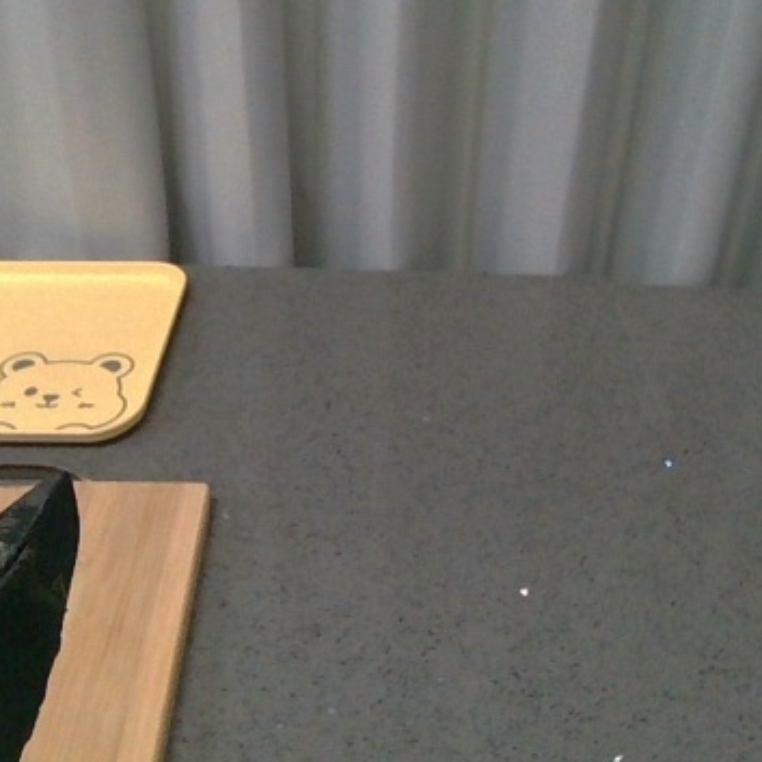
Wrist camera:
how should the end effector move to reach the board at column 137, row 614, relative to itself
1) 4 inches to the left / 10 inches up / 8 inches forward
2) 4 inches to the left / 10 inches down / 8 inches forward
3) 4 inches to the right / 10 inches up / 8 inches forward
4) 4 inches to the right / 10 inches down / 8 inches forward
2

